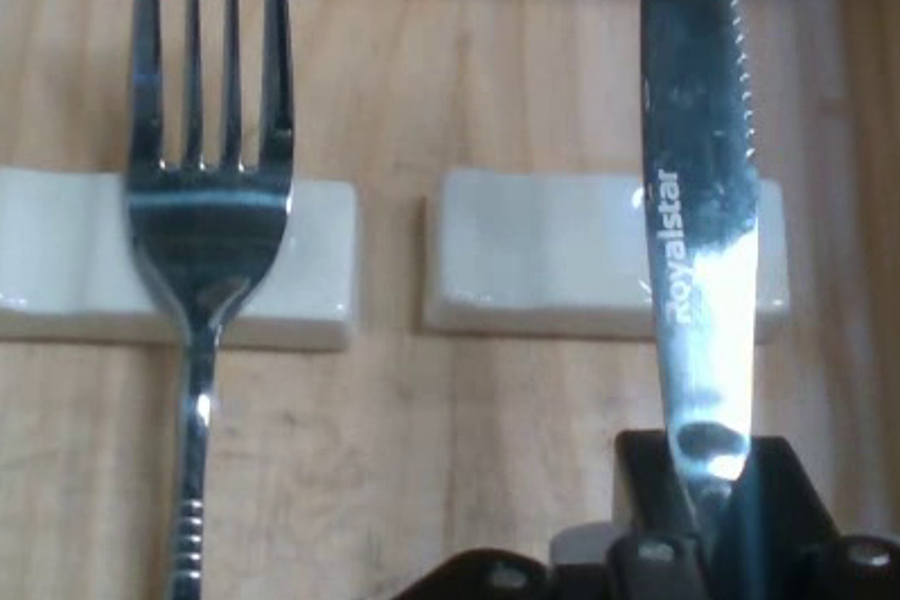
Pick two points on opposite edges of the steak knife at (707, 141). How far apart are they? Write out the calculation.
Actual size ~ 1.4 cm
Edge pixels: (644, 144), (752, 140)
Apparent size = sqrt((752 - 644)**2 + (144 - 140)**2) = 108 px
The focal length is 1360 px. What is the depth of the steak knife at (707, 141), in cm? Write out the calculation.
Depth = focal length * actual size / apparent size = 1360 * 1.4 / 108 = 17.6 cm
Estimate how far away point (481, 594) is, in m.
0.134
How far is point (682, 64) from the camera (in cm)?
18.4
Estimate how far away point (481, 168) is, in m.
0.303
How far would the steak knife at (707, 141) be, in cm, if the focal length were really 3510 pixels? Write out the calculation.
Depth = focal length * actual size / apparent size = 3510 * 1.4 / 108 = 45.5 cm
